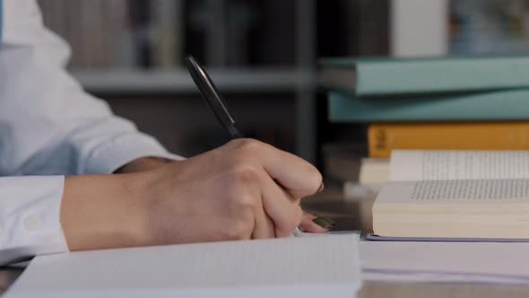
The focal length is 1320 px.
The distance between the lens and the black pen seen at x=216, y=102 is 33.0 inches.
From the viewpoint of this photo, pixel x=195, y=229 is 28.4 inches away.
The photo places pixel x=26, y=144 at a depth of 41.4 inches.
Taking depth into account, the black pen seen at x=216, y=102 and pixel x=411, y=137 are 8.5 inches apart.
The depth of pixel x=527, y=144 is 38.5 inches.
The depth at pixel x=411, y=137 is 39.3 inches.
